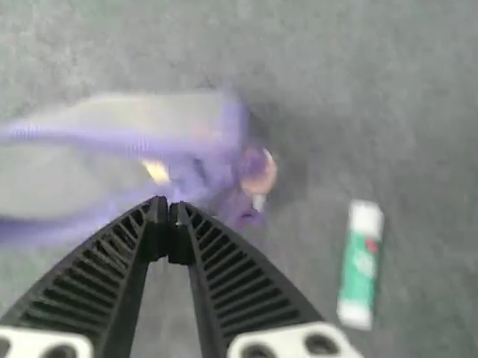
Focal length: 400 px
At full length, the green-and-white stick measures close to nine centimetres.
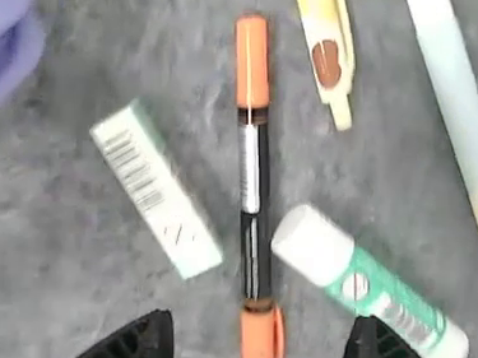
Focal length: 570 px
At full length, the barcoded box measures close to six centimetres.
